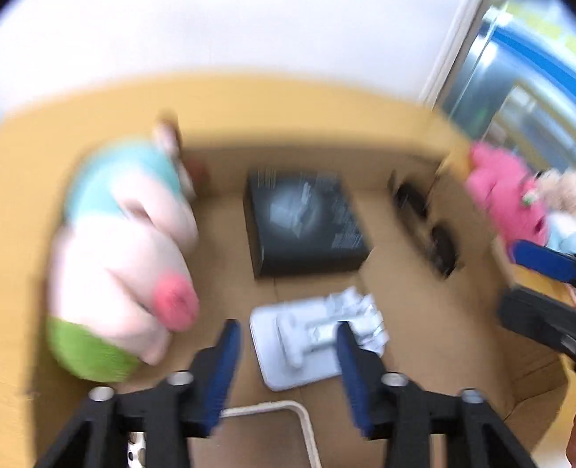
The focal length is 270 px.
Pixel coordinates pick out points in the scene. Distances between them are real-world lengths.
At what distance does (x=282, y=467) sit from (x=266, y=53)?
0.757 m

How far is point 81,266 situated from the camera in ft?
0.385

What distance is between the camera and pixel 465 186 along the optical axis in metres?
0.303

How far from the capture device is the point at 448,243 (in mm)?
265

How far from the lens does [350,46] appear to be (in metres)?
0.591

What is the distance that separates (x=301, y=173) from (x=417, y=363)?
220 mm

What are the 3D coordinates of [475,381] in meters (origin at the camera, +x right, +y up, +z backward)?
(0.203, -0.153, -0.208)

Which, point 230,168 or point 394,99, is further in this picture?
point 394,99

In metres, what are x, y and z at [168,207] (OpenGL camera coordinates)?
(-0.076, 0.018, -0.161)

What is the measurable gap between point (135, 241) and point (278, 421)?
15.7cm

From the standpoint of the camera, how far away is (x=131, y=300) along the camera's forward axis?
117mm

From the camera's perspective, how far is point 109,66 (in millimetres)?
461

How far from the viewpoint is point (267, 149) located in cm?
26.0

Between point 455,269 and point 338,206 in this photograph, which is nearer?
point 338,206

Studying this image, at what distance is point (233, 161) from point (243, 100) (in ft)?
0.945

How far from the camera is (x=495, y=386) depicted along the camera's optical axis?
206 millimetres

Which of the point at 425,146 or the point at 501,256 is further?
the point at 425,146

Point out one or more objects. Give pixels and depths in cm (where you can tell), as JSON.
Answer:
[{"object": "black carton", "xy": [303, 223], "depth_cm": 23.1}, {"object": "pink pig plush", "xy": [126, 267], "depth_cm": 12.4}, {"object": "open cardboard box", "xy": [378, 285], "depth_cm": 26.1}, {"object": "beige plush", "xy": [573, 188]}, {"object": "grey plastic tray", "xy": [308, 347], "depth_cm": 18.6}]
